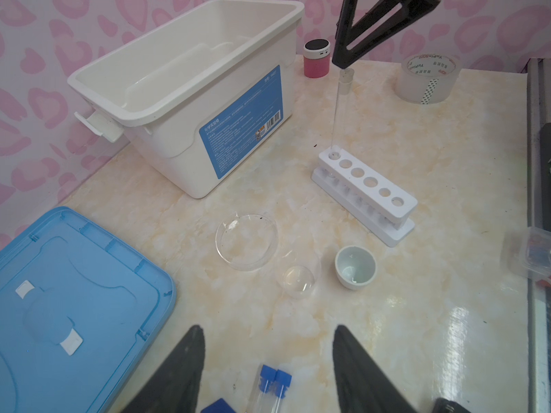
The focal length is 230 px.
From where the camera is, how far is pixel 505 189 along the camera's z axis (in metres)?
0.332

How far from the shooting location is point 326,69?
557mm

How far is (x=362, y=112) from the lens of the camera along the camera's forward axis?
1.535 ft

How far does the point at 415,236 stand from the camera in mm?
310

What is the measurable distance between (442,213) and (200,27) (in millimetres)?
528

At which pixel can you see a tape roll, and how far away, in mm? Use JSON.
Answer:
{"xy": [427, 78], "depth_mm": 423}

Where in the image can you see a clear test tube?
(340, 107)

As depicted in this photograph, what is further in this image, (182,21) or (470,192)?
(182,21)

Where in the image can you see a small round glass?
[296,281]

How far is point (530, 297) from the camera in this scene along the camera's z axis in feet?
0.845

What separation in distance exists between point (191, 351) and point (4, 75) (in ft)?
1.822

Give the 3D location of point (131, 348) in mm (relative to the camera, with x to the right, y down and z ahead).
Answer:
(-174, 160, 271)

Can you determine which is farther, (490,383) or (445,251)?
(445,251)

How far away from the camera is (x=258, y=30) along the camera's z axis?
434 millimetres

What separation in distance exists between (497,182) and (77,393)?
0.589 metres

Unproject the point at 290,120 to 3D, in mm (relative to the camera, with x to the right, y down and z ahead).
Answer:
(29, -169, 485)

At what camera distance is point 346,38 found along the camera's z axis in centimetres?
20.3

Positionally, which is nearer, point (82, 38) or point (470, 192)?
point (470, 192)

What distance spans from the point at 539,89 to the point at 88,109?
863mm

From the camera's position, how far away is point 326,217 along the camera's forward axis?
13.51 inches
